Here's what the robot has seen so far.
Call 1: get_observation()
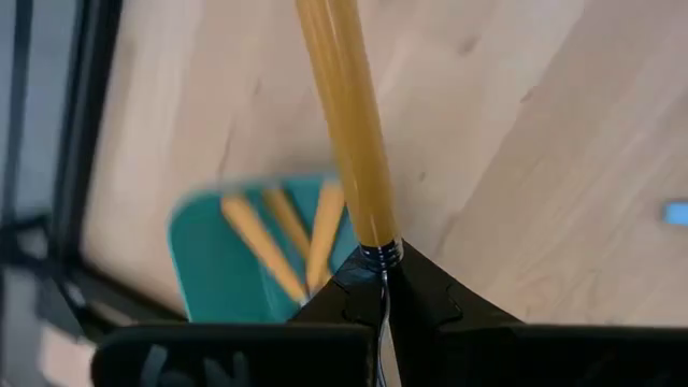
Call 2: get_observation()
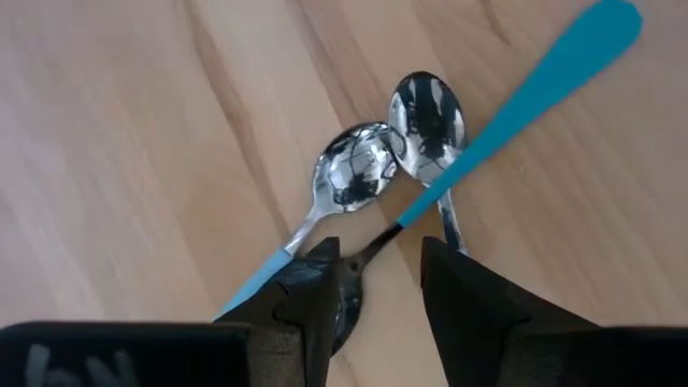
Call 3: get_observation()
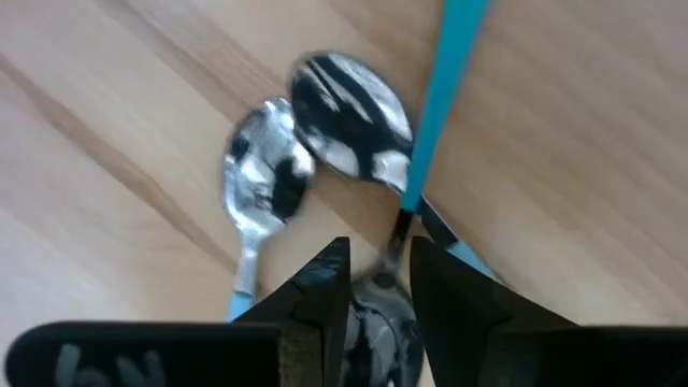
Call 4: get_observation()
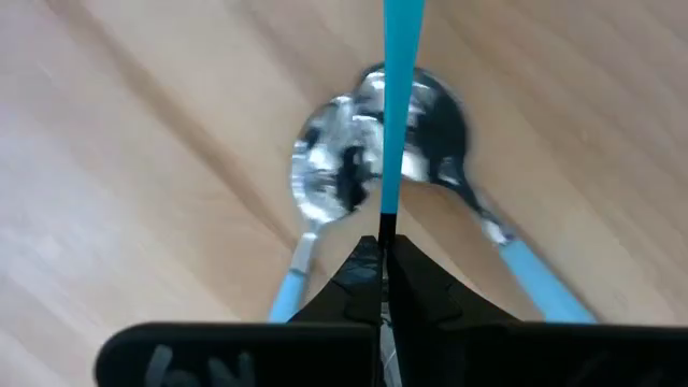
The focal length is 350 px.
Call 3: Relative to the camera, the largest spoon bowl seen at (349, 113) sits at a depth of 0.100 meters.
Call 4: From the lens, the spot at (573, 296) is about 0.117 meters away.
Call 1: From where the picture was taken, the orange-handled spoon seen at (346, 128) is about 0.066 meters away.
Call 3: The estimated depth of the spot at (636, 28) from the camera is 0.087 meters.
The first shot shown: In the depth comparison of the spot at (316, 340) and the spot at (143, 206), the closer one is the spot at (316, 340).
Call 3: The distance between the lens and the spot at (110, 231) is 0.132 meters.
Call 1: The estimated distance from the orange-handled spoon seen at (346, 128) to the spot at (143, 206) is 0.306 meters.
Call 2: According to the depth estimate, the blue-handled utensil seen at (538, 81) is 0.129 meters from the camera.
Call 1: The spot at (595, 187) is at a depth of 0.228 meters.
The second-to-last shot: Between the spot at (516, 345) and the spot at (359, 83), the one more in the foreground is the spot at (516, 345).
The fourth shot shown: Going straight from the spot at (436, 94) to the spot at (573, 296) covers 0.083 meters.
